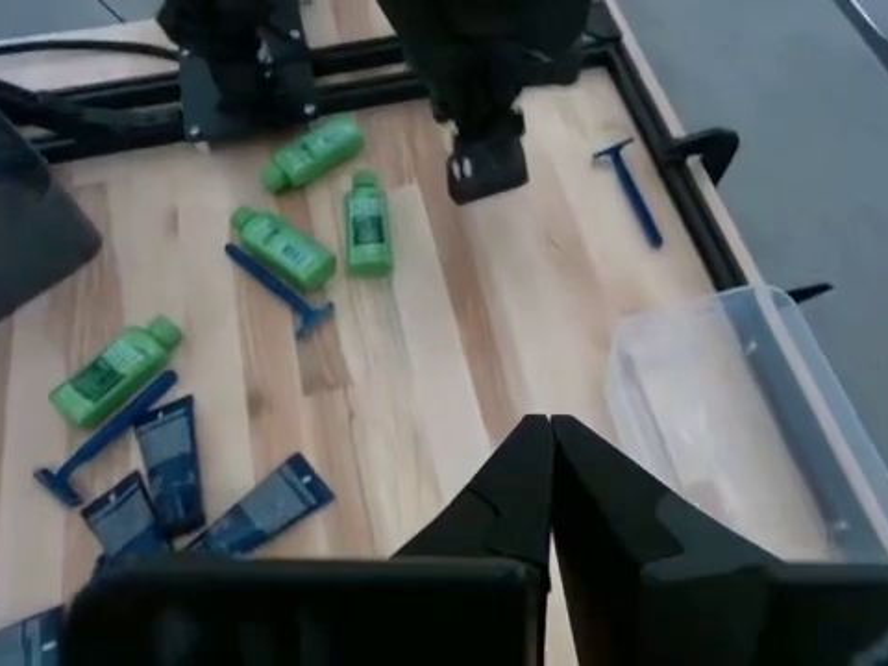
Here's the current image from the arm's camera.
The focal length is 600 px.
### I need the width of the green bottle at 87,398.
Approx. 3.8 centimeters

